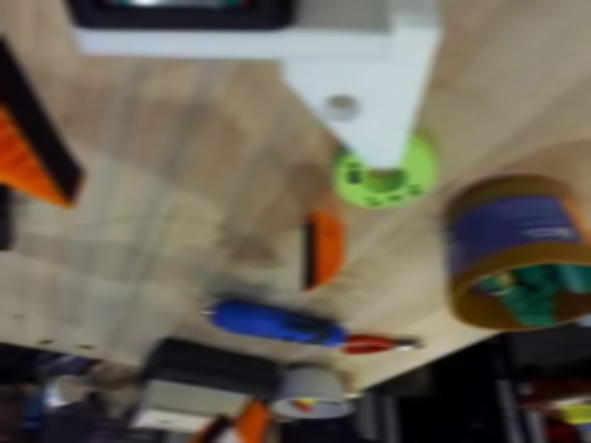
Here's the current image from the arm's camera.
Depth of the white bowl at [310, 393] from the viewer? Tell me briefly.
The depth of the white bowl at [310, 393] is 80.9 centimetres.
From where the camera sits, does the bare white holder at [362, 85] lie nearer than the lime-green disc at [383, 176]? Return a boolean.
true
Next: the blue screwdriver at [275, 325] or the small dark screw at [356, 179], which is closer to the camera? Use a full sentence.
Measured from the camera, the closer of the blue screwdriver at [275, 325] and the small dark screw at [356, 179] is the small dark screw.
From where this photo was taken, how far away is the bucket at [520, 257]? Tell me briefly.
The bucket at [520, 257] sits 36.3 centimetres from the camera.
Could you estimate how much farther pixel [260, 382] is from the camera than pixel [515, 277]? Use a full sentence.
From the camera, pixel [260, 382] is more distant than pixel [515, 277] by 39.0 centimetres.
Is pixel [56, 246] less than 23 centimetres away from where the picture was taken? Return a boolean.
false
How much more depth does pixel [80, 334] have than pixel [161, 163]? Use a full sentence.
Along the optical axis, pixel [80, 334] is offset behind pixel [161, 163] by 36.6 centimetres.
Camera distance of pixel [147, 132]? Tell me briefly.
The image puts pixel [147, 132] at a depth of 38.7 centimetres.
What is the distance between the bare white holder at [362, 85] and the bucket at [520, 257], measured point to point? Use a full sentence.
The direct distance between the bare white holder at [362, 85] and the bucket at [520, 257] works out to 29.4 centimetres.
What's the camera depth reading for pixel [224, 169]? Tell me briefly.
The image puts pixel [224, 169] at a depth of 42.3 centimetres.
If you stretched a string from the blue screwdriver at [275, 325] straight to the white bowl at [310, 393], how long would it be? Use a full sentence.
The estimated distance from the white bowl at [310, 393] to the blue screwdriver at [275, 325] is 23.8 centimetres.
